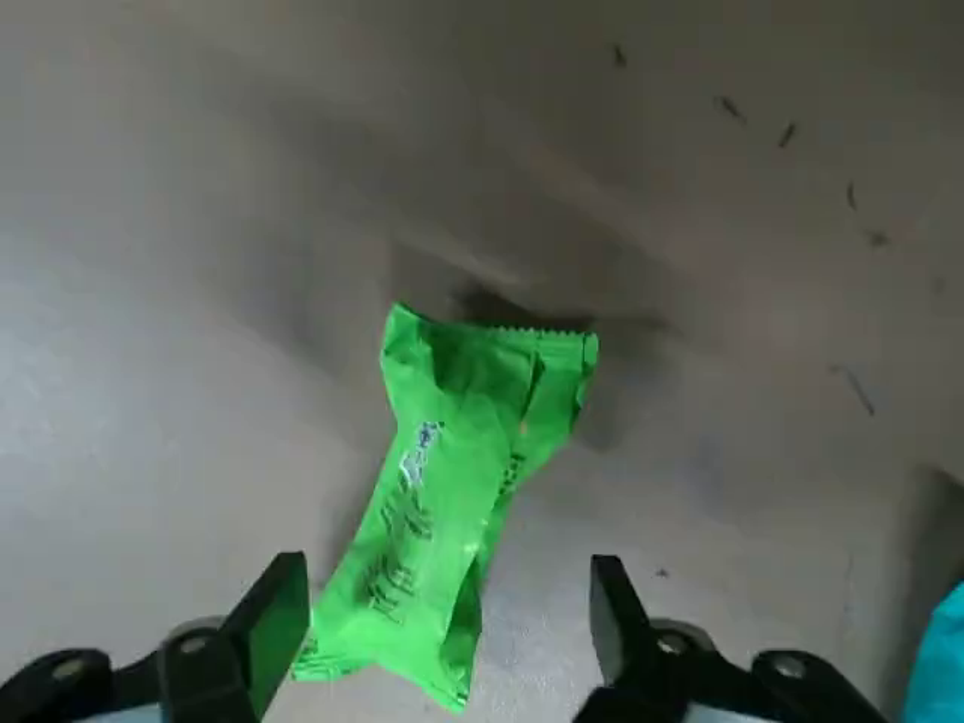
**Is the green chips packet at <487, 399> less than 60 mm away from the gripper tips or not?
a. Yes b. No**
a.

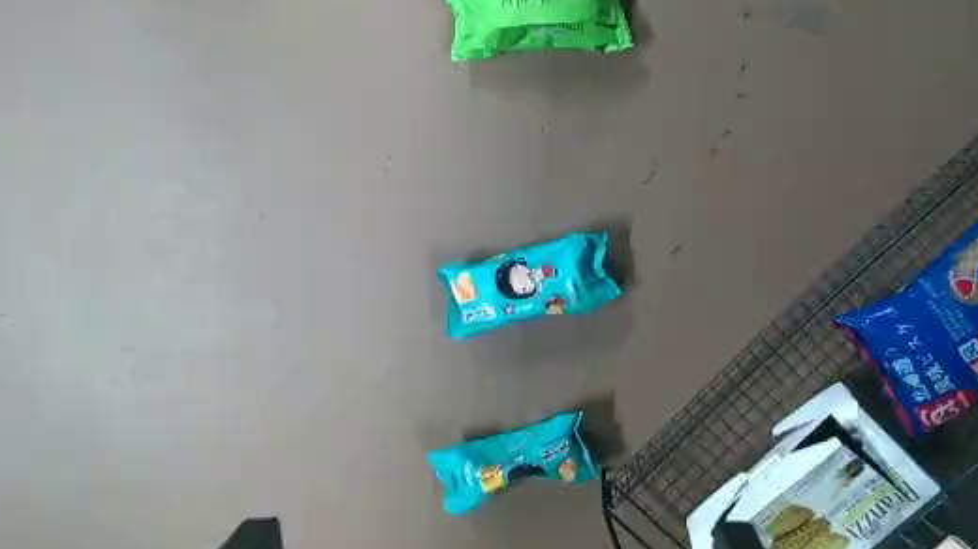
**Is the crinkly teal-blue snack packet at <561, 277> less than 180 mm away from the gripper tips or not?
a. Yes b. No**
b.

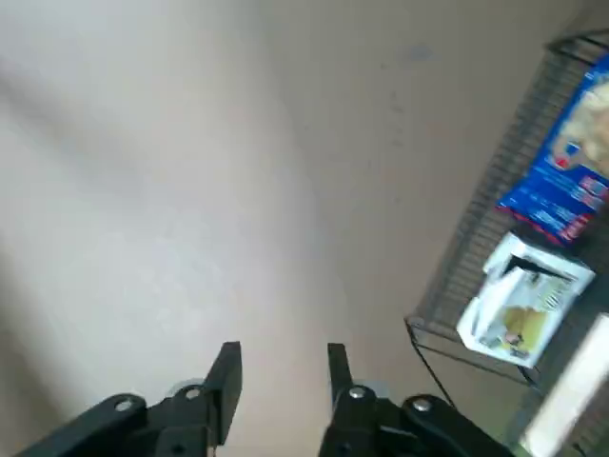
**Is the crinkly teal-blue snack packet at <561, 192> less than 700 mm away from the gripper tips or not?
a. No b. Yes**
b.

